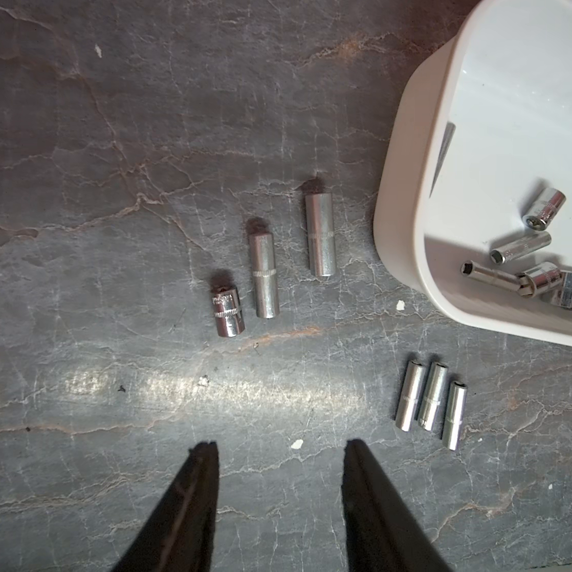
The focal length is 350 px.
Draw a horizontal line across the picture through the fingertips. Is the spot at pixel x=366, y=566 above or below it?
below
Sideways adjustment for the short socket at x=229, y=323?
0.029 metres left
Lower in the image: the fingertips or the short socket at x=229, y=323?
the fingertips
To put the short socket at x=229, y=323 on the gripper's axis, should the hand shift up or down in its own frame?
down
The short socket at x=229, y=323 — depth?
around 0.202 metres
